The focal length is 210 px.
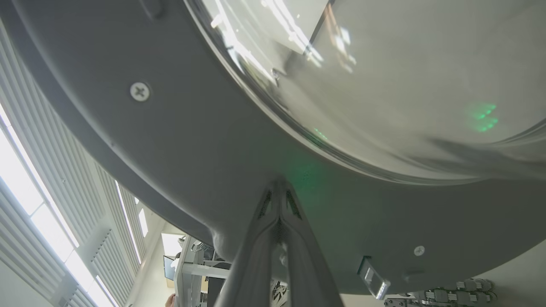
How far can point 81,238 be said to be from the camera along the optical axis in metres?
1.83

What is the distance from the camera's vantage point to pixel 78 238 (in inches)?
70.95

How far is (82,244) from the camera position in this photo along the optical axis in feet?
6.06

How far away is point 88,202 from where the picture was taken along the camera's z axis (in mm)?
1830

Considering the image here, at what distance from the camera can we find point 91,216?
6.182 ft
